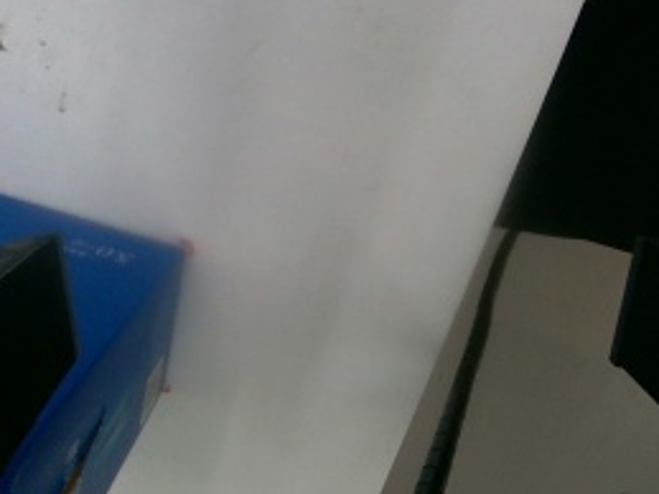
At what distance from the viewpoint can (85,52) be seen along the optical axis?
255 mm

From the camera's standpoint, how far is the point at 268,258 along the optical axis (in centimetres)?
29.0

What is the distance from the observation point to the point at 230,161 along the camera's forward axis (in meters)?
0.27

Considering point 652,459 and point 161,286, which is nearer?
point 161,286

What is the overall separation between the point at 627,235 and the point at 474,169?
8.23 inches

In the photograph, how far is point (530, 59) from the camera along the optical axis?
0.804ft

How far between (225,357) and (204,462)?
0.08 m

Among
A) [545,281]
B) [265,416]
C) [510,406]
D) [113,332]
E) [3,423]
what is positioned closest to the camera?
[3,423]

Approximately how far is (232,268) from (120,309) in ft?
0.25

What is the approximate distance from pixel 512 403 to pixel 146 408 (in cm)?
92.2

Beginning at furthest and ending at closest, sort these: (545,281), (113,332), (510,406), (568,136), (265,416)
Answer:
1. (510,406)
2. (545,281)
3. (568,136)
4. (265,416)
5. (113,332)

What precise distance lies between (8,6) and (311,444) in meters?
0.29

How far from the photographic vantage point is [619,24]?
1.327 feet

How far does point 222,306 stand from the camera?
30.3 cm

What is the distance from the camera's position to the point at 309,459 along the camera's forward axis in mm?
339

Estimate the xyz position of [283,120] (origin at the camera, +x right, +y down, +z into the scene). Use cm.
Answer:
(-2.2, -6.0, 26.2)

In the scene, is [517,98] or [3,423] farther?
[517,98]

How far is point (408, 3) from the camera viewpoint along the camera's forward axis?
0.785ft

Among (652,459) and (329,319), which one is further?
(652,459)

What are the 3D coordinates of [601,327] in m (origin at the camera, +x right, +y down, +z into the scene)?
(0.470, 0.139, 0.998)

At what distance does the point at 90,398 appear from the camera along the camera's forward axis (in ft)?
0.65

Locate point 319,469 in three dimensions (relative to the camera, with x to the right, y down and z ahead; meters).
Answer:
(-0.007, 0.136, 0.341)

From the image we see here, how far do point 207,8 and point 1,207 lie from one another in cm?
14.6
